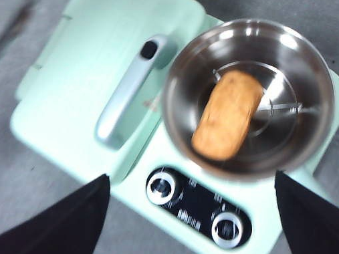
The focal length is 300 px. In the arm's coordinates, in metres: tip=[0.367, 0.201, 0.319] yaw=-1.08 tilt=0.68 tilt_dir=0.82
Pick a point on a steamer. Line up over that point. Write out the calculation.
Steamer: at (310, 72)
Spot straight below the gripper: (241, 189)
Offset right in the picture ≈ 0.069 m
Offset up in the picture ≈ 0.097 m
Picture right, in the arm's axes = (cos(yaw), sin(yaw)) = (cos(-1.08), sin(-1.08)) = (0.471, -0.882)
Picture up, in the arm's axes = (-sin(yaw), cos(yaw)) = (0.882, 0.471)
Move = offset right × picture right + offset up × picture up = 0.069 × (0.471, -0.882) + 0.097 × (0.882, 0.471) = (0.118, -0.015) m
Goal = tip + move = (0.367, 0.201) + (0.118, -0.015) = (0.485, 0.186) m
Distance to move = √(0.118² + (-0.015)²) = 0.119 m
Lined up before moving (within 0.02 m)? 0.119 ≥ 0.02, so no
